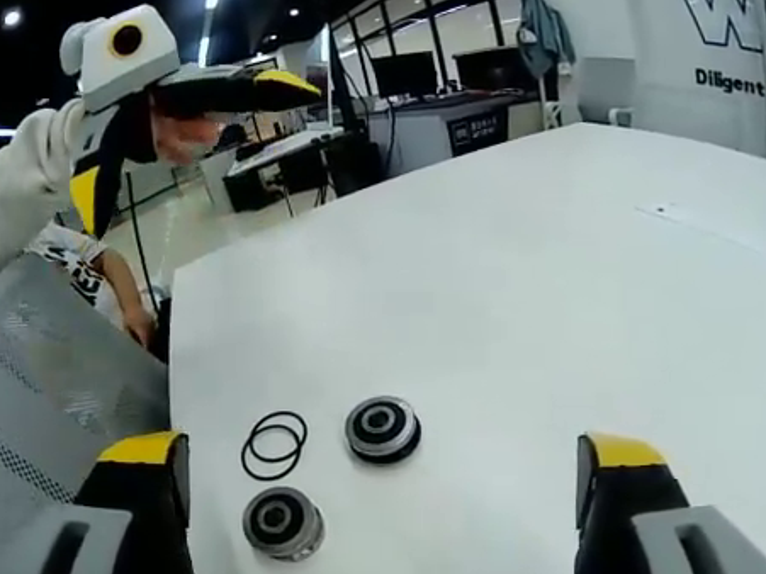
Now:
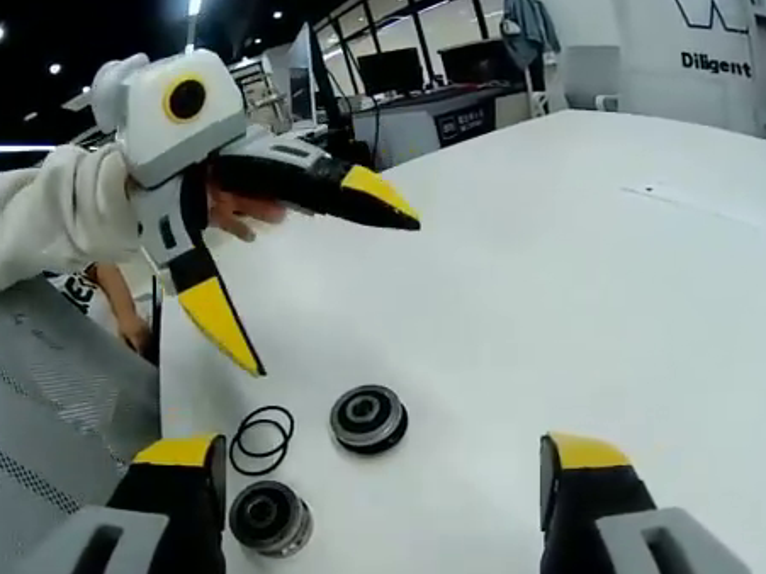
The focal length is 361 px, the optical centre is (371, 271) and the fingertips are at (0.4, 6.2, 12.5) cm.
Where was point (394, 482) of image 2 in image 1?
[408, 492]
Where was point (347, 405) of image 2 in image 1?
[362, 415]
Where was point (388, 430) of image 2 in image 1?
[402, 441]
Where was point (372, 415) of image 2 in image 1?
[387, 426]
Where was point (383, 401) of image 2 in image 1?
[397, 412]
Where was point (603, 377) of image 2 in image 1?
[613, 394]
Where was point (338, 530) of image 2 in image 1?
[351, 538]
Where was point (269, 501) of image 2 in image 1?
[282, 507]
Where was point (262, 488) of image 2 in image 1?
[275, 493]
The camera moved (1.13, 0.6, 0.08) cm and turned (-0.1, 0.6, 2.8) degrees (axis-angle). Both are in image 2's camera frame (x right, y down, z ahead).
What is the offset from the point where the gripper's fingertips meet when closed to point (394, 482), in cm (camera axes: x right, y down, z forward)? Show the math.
In image 1: (408, 492)
Lens distortion: too large to triangulate
Depth ≈ 16.6 cm
Right of the camera ≈ 1.2 cm
Down from the camera ≈ 11.1 cm
From the fingertips = (right, down, depth) − fingertips = (1.2, 11.1, 16.6) − (0.4, 6.2, 12.5) = (0.8, 4.9, 4.1) cm
Between the fingers? no
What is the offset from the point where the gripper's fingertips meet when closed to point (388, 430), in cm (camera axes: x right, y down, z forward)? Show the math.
In image 1: (402, 441)
Lens distortion: too large to triangulate
Depth ≈ 18.2 cm
Right of the camera ≈ 0.9 cm
Down from the camera ≈ 8.6 cm
From the fingertips = (right, down, depth) − fingertips = (0.9, 8.6, 18.2) − (0.4, 6.2, 12.5) = (0.5, 2.4, 5.7) cm
Between the fingers? no
